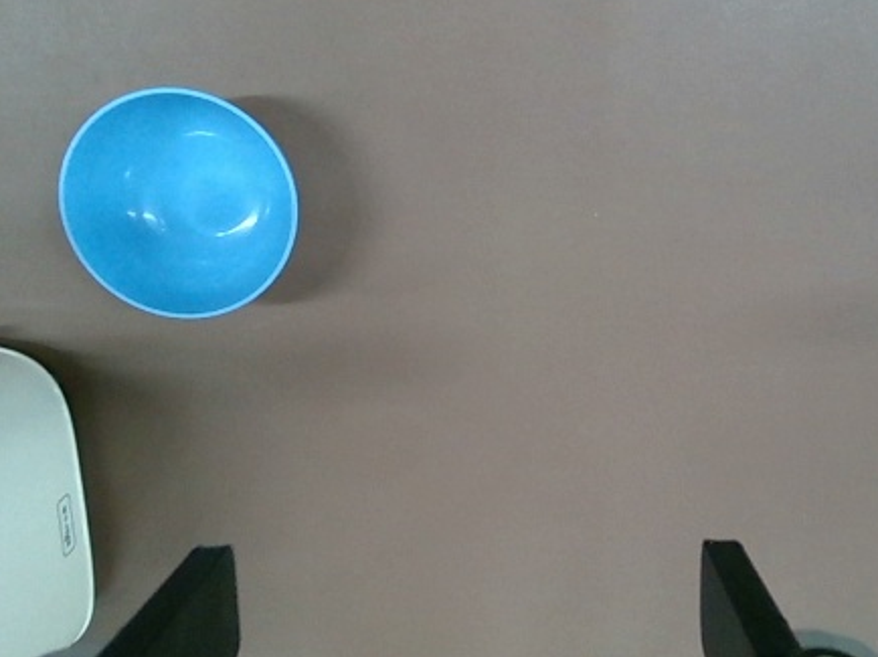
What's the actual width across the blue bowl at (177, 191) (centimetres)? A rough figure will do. 13
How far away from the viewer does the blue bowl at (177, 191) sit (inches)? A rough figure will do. 19
